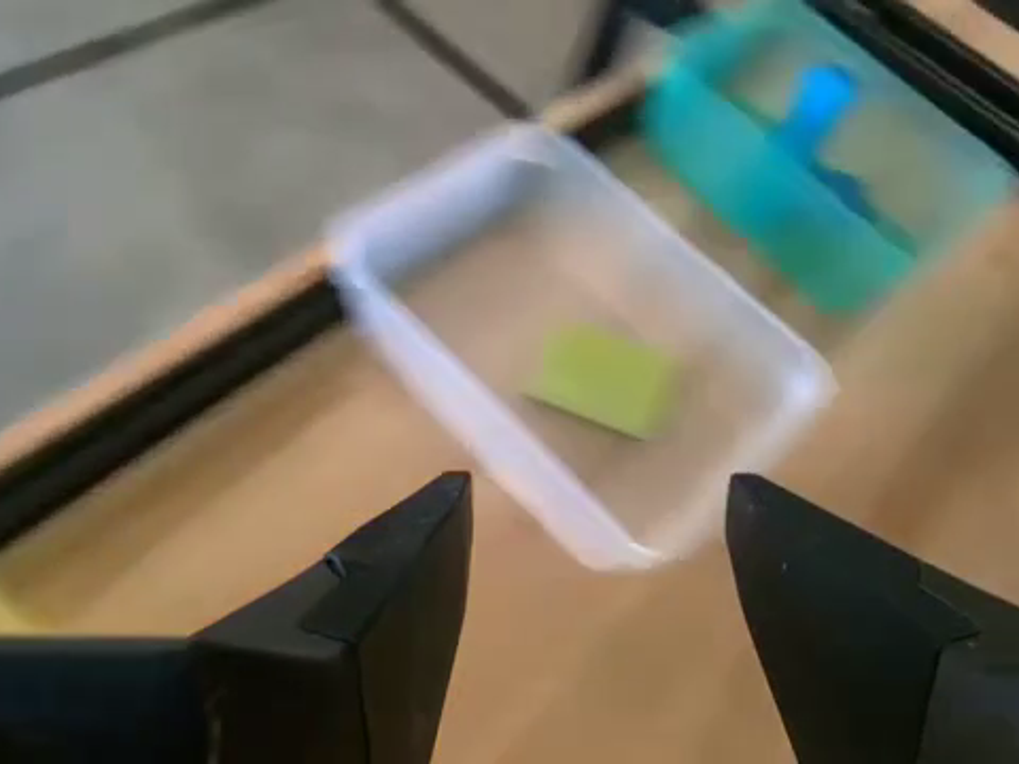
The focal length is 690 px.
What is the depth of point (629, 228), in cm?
33.1
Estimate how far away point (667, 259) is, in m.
0.325
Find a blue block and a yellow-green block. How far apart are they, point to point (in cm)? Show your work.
Blue block: pixel (814, 107), depth ≈ 40.1 cm
Yellow-green block: pixel (603, 383), depth ≈ 31.6 cm
Offset in the image plane ≈ 20.8 cm
Depth offset = 40.1 - 31.6 = 8.5 cm
Total distance = √(offset in the image plane² + depth offset²) = √(20.8² + 8.5²) = 22.5 cm
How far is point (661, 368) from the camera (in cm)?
32.2
